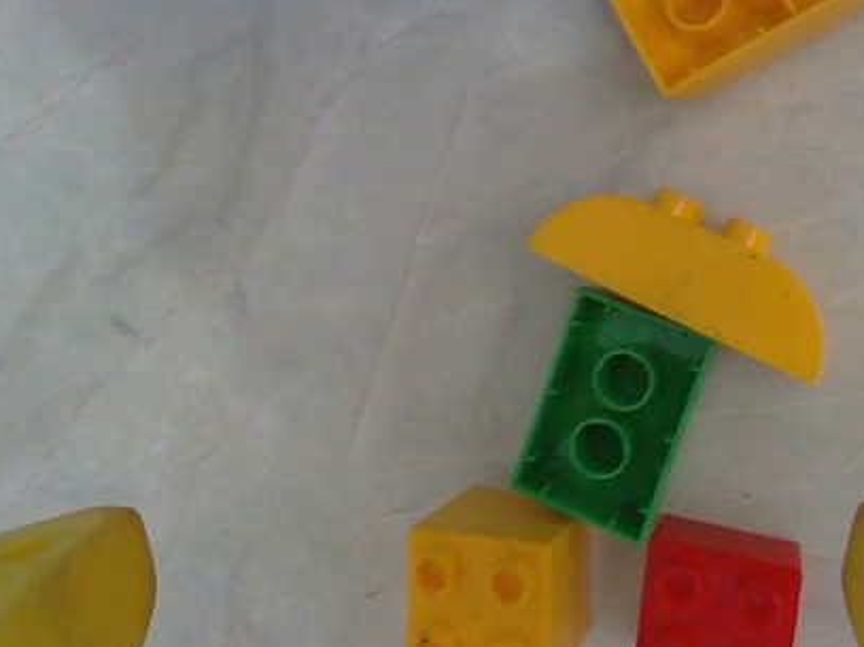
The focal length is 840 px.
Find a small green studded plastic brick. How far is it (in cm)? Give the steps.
Position in the image: (612, 416)
Edge pixels: (546, 390), (680, 437)
Span in the image = √((680 - 546)² + (437 - 390)²) = 142 px
True span ≈ 3.1 cm
Distance = focal length × true span / span in the image = 840 × 3.1 / 142 = 18.3 cm
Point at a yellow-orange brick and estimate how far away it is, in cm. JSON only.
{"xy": [497, 565], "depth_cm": 16.7}
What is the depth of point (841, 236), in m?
0.187
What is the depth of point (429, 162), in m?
0.221
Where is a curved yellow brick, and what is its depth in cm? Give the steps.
Position in the image: (716, 283)
Edge pixels: (568, 206), (821, 322)
Span in the image = √((821 - 568)² + (322 - 206)²) = 278 px
True span ≈ 5.5 cm
Distance = focal length × true span / span in the image = 840 × 5.5 / 278 = 16.6 cm
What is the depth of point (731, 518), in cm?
19.1
